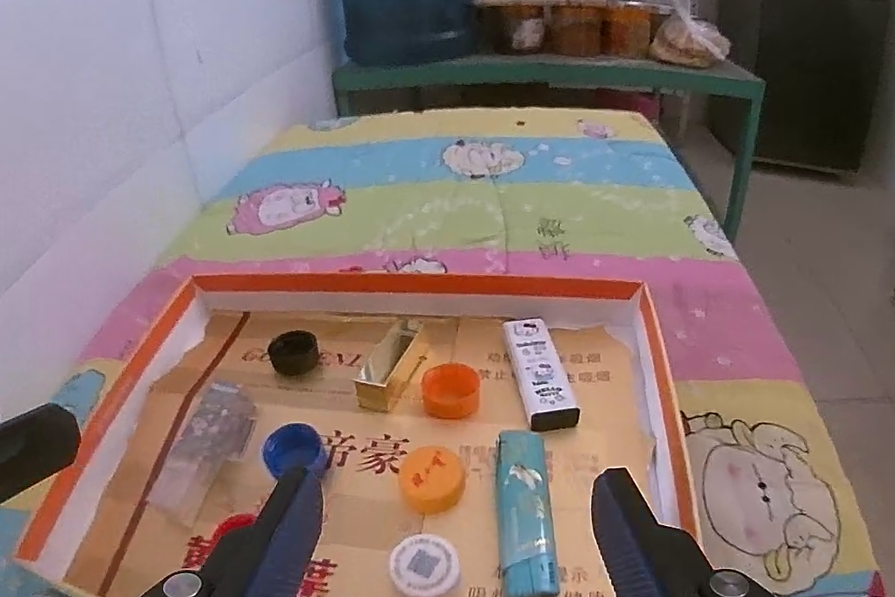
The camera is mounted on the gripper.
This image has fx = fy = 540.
1.8 cm wide hole, the orange bottle cap at column 434, row 473 pass or not
Return a boolean.
Answer:
false
